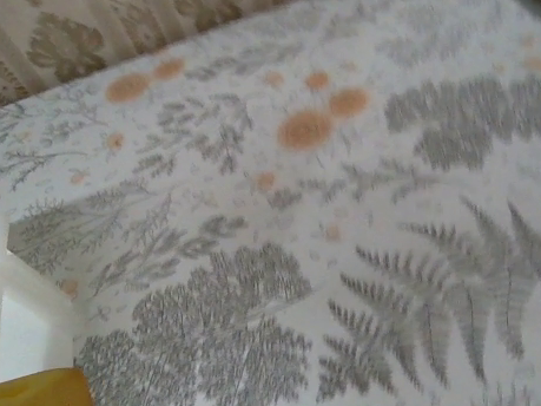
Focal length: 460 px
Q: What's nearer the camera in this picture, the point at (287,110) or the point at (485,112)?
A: the point at (485,112)
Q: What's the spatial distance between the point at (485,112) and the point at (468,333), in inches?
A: 6 inches
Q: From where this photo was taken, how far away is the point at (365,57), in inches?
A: 15 inches
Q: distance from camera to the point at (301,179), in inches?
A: 12 inches
